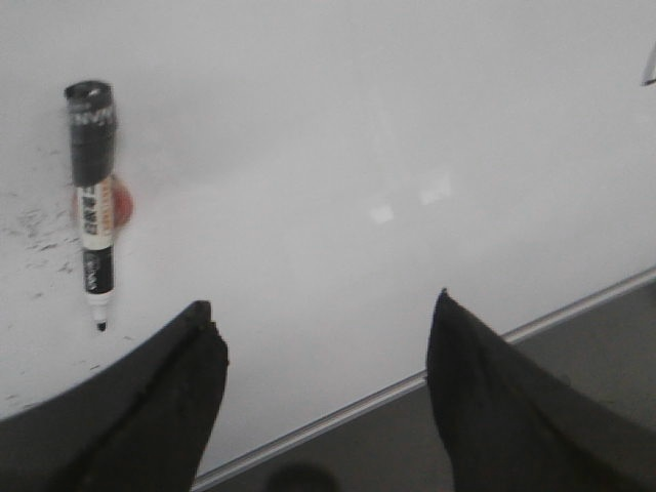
Question: How far off is the point at (x=167, y=15) from whoever took this picture, in cm? Tell me briefly.
Answer: Seen from the camera, the point at (x=167, y=15) lies at a depth of 23.9cm.

Question: Is the point at (x=573, y=167) in front of the marker seen at (x=92, y=200), as seen from the camera? Answer yes or no.
Answer: no

Question: Let me know the depth of the point at (x=530, y=441). Use cm. Tell me briefly.
Answer: The depth of the point at (x=530, y=441) is 7.5cm.

Question: Is the point at (x=556, y=457) set back farther from the camera than the point at (x=66, y=40)? Answer yes or no.
Answer: no

Question: Give the depth of the point at (x=495, y=182) relative to the camera. Use cm. Tell me briefly.
Answer: The camera is separated from the point at (x=495, y=182) by 35.1cm.

Question: Report the depth value at the point at (x=84, y=33). Use cm. Tell me briefly.
Answer: Seen from the camera, the point at (x=84, y=33) lies at a depth of 23.3cm.

Question: The marker seen at (x=92, y=200) to the point at (x=167, y=15), how far, in cm? Tell me briefly.
Answer: From the marker seen at (x=92, y=200) to the point at (x=167, y=15) it is 9.6cm.

